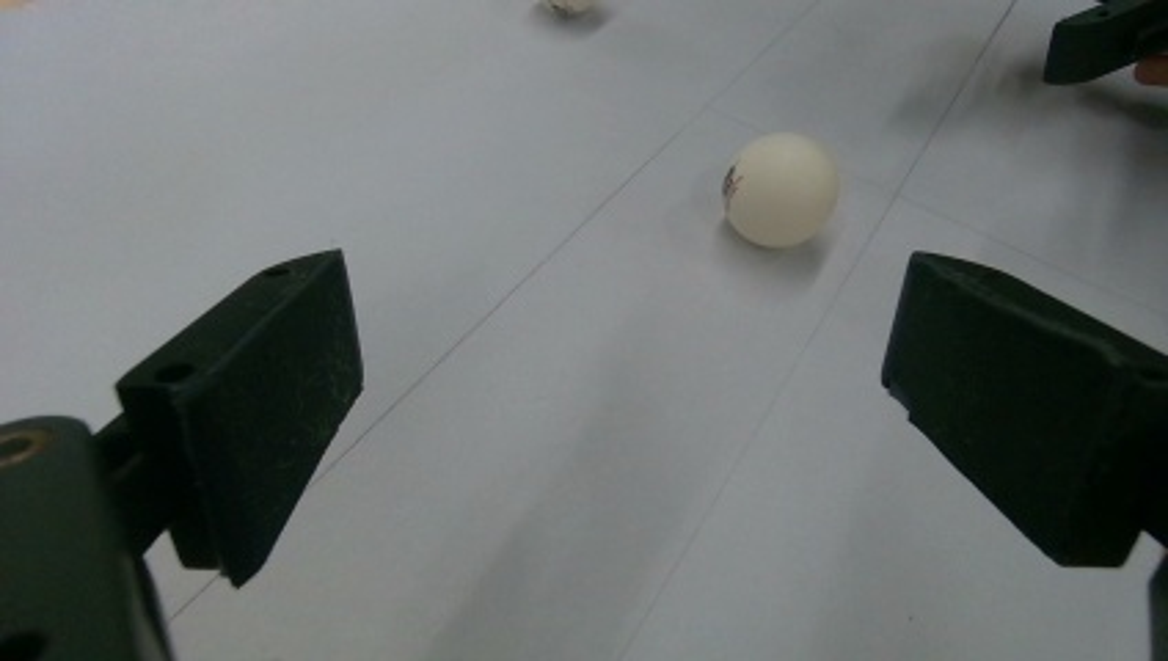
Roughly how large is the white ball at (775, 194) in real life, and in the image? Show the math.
Real size ≈ 3.9 cm
Endpoints: (738, 232), (822, 148)
Apparent size = √((822 − 738)² + (232 − 148)²) = 119 px
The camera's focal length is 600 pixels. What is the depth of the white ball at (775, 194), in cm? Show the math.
Depth = focal length × real size ÷ apparent size = 600 × 3.9 ÷ 119 = 19.7 cm
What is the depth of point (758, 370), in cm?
19.2
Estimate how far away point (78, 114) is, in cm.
24.2
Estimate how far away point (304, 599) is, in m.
0.142
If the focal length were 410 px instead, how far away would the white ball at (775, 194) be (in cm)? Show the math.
Depth = focal length × real size ÷ apparent size = 410 × 3.9 ÷ 119 = 13.4 cm
